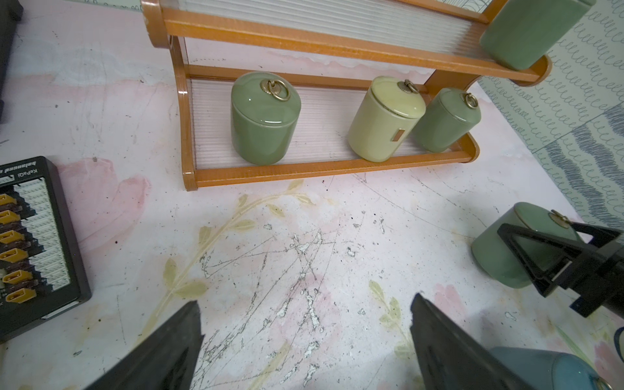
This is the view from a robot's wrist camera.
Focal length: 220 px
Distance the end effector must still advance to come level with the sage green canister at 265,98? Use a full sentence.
The forward distance from the fingertips along the gripper's axis to the sage green canister at 265,98 is 0.172m.
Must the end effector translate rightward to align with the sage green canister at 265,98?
No
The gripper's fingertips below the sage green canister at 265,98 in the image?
Yes.
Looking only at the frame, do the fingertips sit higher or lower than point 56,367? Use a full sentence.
The fingertips are higher in the frame.
